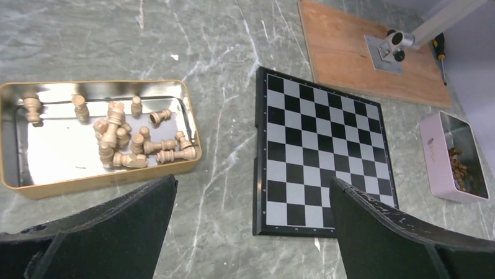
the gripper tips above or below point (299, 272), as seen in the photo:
above
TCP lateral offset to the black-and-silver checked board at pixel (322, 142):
right by 107 mm
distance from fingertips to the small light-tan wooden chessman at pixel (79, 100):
273 mm
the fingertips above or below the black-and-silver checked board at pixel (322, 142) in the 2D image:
below
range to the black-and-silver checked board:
463 mm
